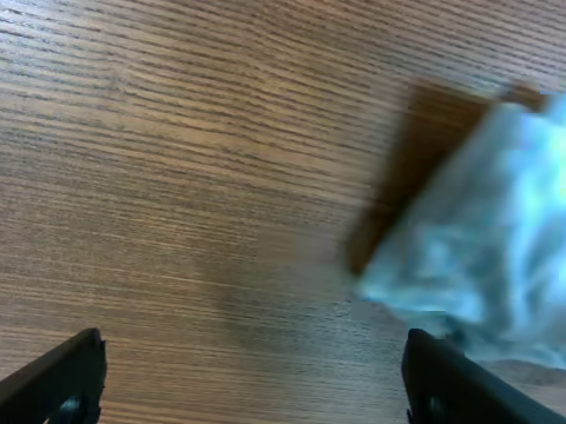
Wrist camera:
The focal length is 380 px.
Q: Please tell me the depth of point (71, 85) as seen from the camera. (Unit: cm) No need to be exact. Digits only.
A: 12
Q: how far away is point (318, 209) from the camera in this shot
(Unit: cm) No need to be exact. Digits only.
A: 15
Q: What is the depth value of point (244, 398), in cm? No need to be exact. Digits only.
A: 19
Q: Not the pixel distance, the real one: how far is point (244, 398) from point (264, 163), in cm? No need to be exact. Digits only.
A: 12
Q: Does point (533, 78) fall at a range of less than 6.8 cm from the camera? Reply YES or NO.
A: NO
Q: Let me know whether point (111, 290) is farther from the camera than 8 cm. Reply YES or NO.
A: YES
